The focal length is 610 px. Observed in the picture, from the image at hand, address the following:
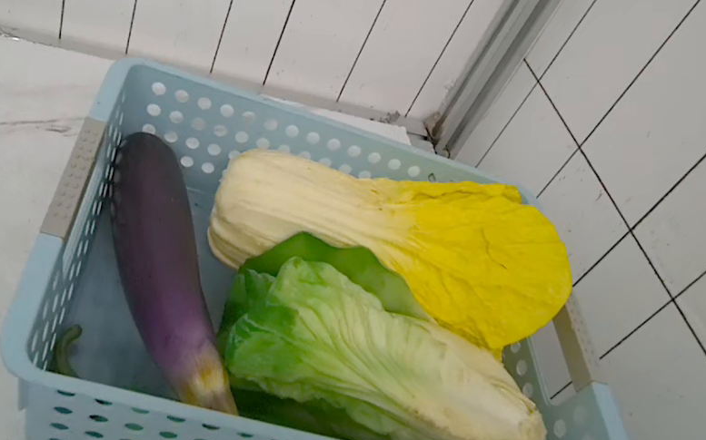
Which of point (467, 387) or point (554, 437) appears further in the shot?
point (554, 437)

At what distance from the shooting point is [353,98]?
601 millimetres

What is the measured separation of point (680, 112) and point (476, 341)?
20.8cm

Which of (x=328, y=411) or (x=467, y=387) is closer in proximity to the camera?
(x=328, y=411)

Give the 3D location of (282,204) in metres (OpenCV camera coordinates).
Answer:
(-0.043, -0.009, 0.350)

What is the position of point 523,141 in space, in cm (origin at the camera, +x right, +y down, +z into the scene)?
(14.9, -6.7, 56.9)

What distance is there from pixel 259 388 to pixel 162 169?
0.14 metres

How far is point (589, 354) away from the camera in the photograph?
359mm

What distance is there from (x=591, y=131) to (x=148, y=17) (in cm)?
37.1

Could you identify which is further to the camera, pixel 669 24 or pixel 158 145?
pixel 669 24

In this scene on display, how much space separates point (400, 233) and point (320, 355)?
0.10 m

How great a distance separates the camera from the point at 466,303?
0.35 meters

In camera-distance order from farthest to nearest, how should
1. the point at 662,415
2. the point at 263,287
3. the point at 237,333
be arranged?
the point at 662,415 > the point at 263,287 > the point at 237,333

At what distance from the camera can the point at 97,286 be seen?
33.6 centimetres

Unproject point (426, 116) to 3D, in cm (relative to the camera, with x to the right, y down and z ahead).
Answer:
(7.1, -10.0, 63.7)

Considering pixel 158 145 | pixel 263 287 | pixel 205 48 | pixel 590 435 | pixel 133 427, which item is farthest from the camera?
pixel 205 48

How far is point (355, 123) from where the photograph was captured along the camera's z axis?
580 mm

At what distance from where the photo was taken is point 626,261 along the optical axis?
0.46m

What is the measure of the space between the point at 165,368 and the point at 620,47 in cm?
39.7

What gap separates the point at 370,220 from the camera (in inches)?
13.97

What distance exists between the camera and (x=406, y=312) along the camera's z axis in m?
0.34

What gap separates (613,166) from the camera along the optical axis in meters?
0.48

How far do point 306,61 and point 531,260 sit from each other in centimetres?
30.0
